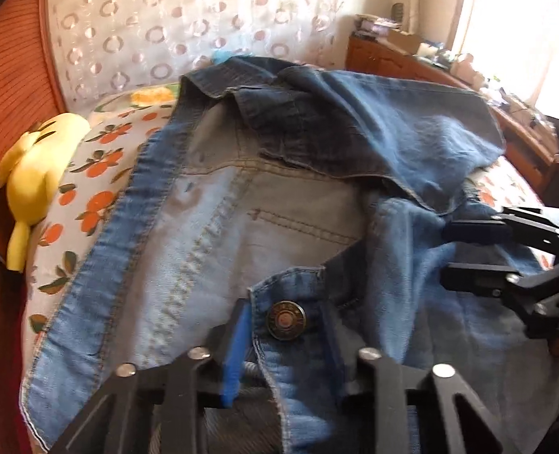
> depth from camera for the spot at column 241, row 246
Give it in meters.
0.149
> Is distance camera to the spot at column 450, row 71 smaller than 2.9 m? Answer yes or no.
yes
